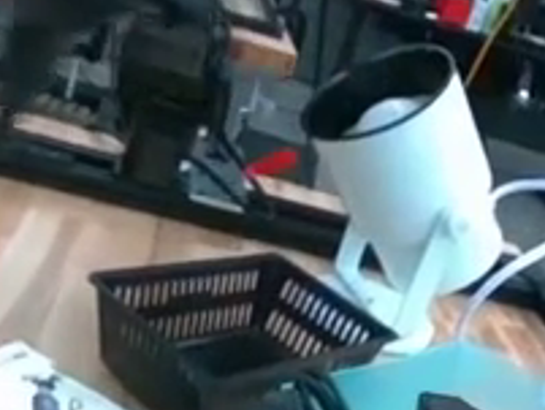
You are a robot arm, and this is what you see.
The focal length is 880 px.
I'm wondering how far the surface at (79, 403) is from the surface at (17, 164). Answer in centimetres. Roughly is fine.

34

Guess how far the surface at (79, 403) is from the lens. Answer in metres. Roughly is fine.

0.44

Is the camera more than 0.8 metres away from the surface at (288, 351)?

no

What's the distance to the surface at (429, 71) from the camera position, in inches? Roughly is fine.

24

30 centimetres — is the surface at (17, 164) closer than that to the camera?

no

